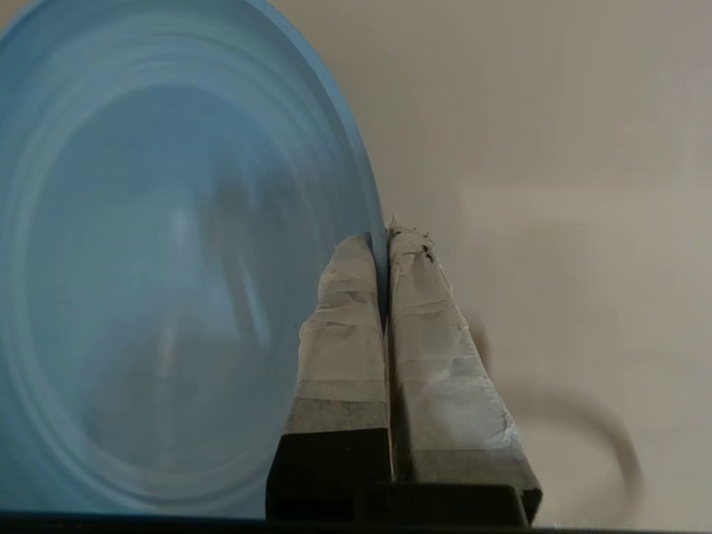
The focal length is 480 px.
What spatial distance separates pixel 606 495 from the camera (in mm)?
159

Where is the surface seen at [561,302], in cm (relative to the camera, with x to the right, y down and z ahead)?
(7.0, 1.2, 16.3)

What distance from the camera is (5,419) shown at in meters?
0.189

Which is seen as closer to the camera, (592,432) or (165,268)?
(592,432)

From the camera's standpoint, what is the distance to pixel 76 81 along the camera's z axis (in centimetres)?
18.2

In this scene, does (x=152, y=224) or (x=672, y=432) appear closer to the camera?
(x=672, y=432)

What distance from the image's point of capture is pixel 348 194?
0.507 feet

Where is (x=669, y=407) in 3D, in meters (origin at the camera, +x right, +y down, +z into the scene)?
(0.100, 0.045, 0.153)

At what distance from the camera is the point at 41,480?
0.183 metres

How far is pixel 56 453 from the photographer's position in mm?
189

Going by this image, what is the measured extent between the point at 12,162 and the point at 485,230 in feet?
0.622

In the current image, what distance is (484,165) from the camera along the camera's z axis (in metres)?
0.171

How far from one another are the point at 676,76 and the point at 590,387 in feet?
0.336

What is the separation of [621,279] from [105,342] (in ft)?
0.638

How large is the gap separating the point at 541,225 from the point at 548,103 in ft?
0.135

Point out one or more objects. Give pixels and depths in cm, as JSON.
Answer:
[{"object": "plate", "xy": [124, 259], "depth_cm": 19.2}]

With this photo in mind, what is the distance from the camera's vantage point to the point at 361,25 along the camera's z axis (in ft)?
0.609
